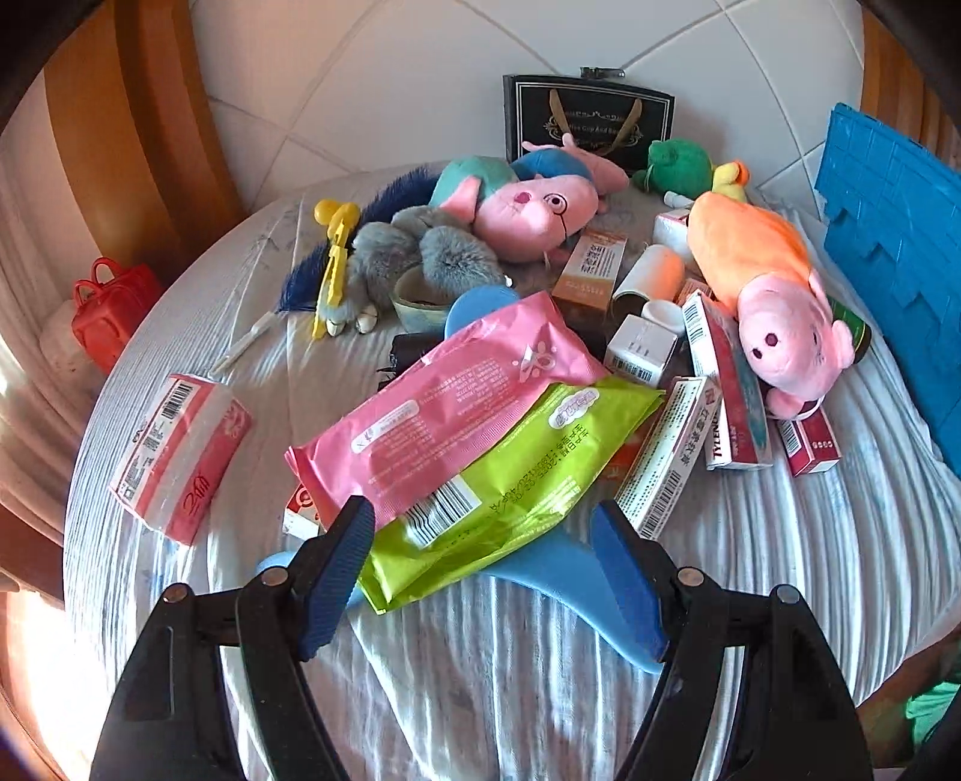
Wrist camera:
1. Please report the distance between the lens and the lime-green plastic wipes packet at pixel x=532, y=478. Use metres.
0.159m
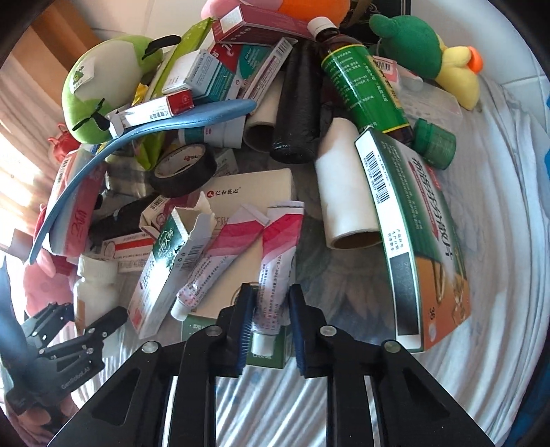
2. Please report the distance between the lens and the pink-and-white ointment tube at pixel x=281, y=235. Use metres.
0.123m
